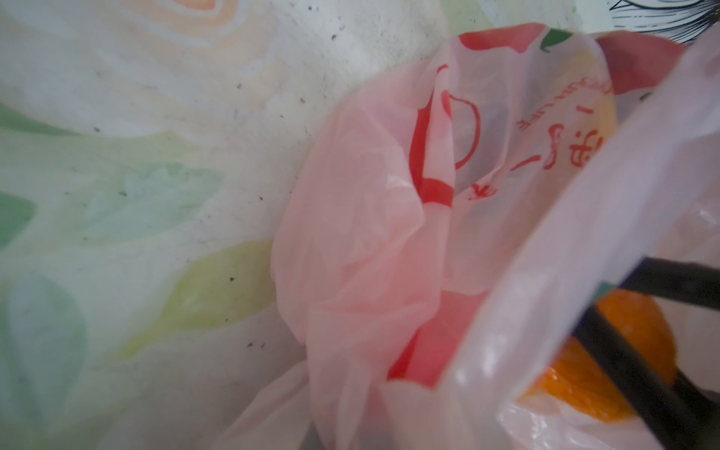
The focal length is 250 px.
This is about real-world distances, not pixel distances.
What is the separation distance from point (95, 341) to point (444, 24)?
0.217 metres

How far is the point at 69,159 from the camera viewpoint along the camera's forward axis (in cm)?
7.1

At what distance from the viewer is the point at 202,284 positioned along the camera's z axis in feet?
0.283

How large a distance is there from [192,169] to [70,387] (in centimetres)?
6.5

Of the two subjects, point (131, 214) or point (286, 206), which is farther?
point (286, 206)

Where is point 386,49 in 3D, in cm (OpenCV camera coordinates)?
(1.9, -8.2, 13.4)

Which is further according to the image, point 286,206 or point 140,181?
point 286,206

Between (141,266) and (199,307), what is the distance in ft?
0.069

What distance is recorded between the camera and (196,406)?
83 mm

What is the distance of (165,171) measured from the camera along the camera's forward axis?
3.25 inches

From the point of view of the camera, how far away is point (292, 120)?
0.105 metres

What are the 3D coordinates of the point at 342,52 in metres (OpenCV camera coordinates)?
(-0.004, -0.073, 0.120)

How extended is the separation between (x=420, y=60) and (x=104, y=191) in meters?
0.153

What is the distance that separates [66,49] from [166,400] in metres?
0.102

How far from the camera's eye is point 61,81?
0.071 m

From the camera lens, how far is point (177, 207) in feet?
0.275

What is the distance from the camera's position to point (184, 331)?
0.272ft

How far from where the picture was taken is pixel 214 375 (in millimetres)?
86

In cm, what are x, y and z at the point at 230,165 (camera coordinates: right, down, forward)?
(-4.4, -1.8, 9.3)

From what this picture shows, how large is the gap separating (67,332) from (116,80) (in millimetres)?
70
